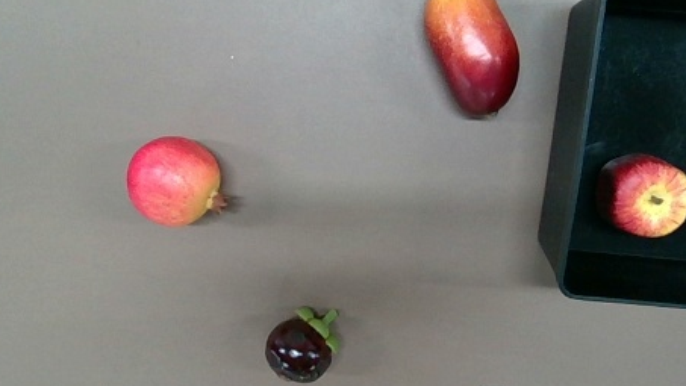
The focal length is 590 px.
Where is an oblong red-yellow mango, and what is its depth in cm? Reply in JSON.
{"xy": [473, 38], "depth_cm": 45.7}
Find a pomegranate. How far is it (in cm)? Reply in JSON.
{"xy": [174, 180], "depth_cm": 47.7}
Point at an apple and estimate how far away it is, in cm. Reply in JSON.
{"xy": [645, 196], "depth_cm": 46.1}
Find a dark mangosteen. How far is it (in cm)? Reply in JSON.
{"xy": [300, 345], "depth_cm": 51.9}
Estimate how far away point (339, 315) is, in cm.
56.3
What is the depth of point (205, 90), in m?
0.530
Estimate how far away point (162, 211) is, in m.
0.485
